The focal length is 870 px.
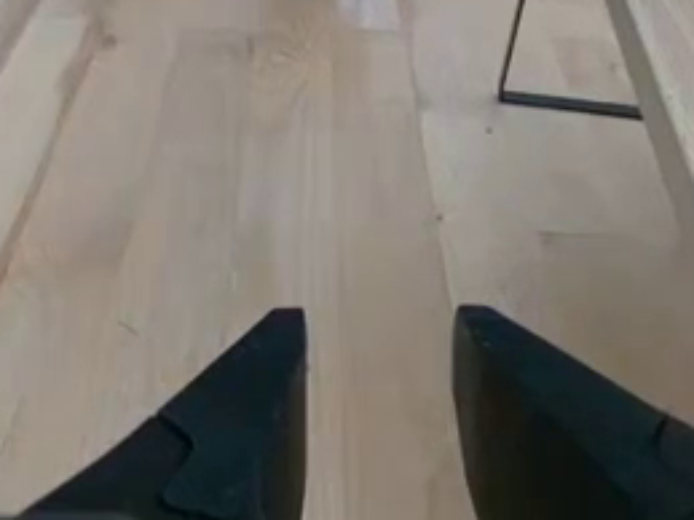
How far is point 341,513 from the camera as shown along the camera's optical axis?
29.4 cm

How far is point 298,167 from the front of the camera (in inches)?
17.02

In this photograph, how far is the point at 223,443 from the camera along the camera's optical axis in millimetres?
70

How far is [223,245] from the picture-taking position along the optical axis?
1.262ft

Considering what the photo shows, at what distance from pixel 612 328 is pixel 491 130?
0.148 metres

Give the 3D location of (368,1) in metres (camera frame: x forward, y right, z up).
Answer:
(0.578, 0.014, 0.175)

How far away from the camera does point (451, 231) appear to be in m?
0.407

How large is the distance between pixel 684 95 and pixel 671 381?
0.161 metres

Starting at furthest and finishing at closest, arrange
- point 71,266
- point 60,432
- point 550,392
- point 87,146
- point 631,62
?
point 87,146 → point 71,266 → point 60,432 → point 631,62 → point 550,392

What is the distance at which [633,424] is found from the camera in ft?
0.248

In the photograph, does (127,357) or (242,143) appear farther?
(242,143)

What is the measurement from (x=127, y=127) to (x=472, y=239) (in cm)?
18.7

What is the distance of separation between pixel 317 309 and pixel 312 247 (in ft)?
0.126

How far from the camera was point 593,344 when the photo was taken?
1.187 ft

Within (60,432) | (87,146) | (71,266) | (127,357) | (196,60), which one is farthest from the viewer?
(196,60)

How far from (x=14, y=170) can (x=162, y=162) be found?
2.81 inches

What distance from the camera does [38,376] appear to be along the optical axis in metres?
0.322

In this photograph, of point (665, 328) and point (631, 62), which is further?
point (665, 328)

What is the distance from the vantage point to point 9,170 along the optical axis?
0.411 m

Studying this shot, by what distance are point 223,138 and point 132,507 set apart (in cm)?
39.8

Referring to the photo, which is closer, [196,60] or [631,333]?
[631,333]

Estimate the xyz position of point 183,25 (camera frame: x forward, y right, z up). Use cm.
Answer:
(53.2, -10.3, 14.7)

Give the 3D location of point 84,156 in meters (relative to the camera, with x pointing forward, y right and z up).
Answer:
(0.424, -0.132, 0.051)
